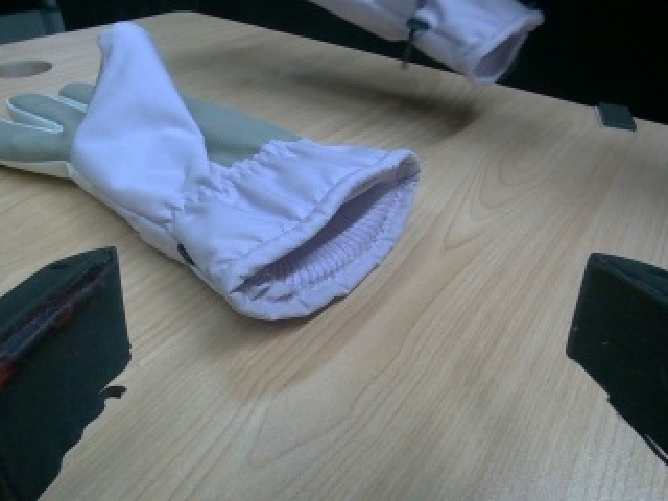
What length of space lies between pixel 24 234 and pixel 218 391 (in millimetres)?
129

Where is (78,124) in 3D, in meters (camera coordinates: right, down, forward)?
(-0.135, -0.067, 0.229)

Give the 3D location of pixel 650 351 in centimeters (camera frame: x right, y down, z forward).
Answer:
(5.0, 1.6, 7.4)

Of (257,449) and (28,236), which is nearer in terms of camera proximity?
(257,449)

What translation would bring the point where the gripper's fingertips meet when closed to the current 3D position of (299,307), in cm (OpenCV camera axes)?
(-1.5, 1.3, 5.2)

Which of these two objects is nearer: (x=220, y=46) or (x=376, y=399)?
(x=376, y=399)

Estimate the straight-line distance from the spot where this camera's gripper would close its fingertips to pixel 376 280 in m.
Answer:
0.079

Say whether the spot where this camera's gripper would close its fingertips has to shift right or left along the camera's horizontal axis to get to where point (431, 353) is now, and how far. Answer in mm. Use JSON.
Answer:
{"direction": "right", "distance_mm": 32}

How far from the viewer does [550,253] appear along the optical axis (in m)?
0.215

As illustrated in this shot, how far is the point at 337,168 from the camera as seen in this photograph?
0.186 metres

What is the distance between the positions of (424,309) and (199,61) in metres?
0.338

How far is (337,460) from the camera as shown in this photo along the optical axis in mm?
130

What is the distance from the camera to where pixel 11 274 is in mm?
177

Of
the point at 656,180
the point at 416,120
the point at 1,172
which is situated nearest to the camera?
the point at 1,172

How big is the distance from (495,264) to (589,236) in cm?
5.8

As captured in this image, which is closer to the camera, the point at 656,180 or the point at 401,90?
the point at 656,180

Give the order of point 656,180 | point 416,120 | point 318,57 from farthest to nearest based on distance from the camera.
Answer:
point 318,57, point 416,120, point 656,180

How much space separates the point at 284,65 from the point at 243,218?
0.287 metres

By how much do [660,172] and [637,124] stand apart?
0.238 feet

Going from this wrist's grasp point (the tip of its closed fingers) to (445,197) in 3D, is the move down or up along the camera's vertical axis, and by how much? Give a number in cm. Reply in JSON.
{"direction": "up", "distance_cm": 3.6}

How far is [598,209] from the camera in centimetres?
24.8

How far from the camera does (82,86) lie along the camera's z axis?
0.286 metres

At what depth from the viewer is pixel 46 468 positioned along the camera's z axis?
0.061 m

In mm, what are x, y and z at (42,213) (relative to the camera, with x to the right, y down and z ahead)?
(-142, -18, 211)

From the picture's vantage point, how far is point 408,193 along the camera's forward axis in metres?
0.211

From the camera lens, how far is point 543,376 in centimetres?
16.0

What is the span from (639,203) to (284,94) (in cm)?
24.5
